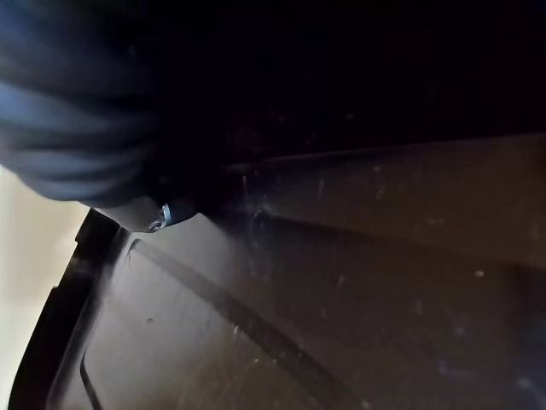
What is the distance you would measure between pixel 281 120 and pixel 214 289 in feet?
0.188

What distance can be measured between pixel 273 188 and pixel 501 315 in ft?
0.189

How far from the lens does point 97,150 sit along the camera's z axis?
6.6 cm

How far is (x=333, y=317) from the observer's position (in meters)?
0.062

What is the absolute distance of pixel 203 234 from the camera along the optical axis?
0.328 ft

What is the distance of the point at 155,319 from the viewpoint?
108mm

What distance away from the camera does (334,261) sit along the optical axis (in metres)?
0.064

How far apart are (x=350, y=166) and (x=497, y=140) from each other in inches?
1.09

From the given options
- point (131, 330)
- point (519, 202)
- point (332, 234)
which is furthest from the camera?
point (131, 330)

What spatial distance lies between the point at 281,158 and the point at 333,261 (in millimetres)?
35

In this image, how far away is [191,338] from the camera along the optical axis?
3.61 inches

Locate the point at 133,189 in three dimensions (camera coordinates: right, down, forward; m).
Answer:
(-0.038, -0.009, 0.080)

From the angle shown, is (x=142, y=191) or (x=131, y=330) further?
(x=131, y=330)

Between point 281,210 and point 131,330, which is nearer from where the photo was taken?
point 281,210

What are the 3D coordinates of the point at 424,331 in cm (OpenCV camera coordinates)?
(3.0, 2.1, 5.0)

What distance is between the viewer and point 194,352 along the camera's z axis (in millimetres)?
89

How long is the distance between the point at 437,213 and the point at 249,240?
50 mm

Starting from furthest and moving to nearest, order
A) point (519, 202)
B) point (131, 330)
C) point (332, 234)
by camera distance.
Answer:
point (131, 330) > point (332, 234) > point (519, 202)

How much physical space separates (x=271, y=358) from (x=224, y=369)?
0.018 meters

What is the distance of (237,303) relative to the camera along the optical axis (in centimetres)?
8.1

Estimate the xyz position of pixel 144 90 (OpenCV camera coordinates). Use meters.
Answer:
(-0.027, -0.030, 0.063)

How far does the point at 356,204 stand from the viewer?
2.51 inches
